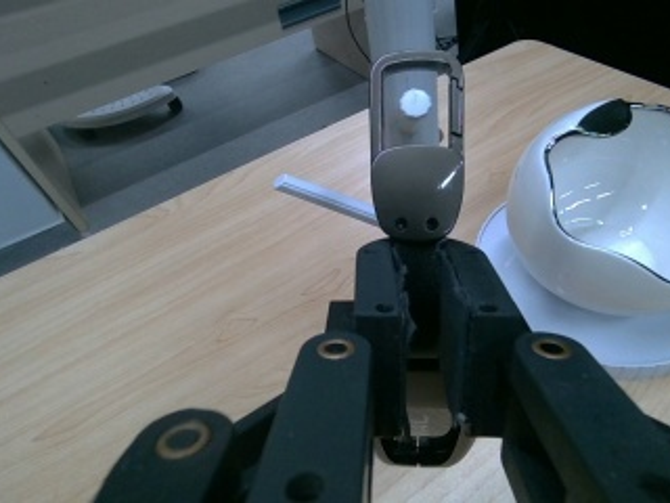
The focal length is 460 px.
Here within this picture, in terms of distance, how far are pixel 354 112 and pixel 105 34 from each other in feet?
2.608

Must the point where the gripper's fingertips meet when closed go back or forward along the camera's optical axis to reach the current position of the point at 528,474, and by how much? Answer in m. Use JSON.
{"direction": "back", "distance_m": 0.046}

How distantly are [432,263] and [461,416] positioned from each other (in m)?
0.037

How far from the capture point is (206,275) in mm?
382

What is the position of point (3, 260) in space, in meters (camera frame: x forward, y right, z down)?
(1.353, -0.934, 0.026)

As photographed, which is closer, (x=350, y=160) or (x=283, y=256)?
(x=283, y=256)

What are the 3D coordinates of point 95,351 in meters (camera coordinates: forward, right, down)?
(0.349, -0.176, 0.073)

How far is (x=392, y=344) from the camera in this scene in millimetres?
80

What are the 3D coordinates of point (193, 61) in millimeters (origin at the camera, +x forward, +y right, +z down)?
(1351, -407, -551)

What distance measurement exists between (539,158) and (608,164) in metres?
0.085

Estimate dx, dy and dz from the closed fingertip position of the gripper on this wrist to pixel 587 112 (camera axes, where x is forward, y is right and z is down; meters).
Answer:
(0.139, 0.127, -0.088)

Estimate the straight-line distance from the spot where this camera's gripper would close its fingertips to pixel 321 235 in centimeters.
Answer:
28.1

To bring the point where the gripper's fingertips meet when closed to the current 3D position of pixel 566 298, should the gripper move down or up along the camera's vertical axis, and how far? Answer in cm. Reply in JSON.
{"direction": "down", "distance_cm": 2.1}

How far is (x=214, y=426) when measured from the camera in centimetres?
6.1

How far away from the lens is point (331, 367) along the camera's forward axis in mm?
69

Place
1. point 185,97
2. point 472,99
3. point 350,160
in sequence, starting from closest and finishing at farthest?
point 350,160 < point 472,99 < point 185,97

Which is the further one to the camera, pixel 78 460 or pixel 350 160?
pixel 350 160

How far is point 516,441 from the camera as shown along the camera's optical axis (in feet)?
0.237

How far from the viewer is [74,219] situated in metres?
1.386

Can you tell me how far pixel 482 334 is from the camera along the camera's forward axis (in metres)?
0.076

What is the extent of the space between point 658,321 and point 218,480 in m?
0.305

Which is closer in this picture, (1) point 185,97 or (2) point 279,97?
(2) point 279,97

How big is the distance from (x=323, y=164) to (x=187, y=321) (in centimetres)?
20.3

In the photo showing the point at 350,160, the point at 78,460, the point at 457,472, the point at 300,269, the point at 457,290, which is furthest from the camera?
the point at 350,160

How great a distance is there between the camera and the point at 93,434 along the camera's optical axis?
30.2cm

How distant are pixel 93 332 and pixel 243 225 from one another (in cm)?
14.4

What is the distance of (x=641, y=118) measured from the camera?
0.272 m
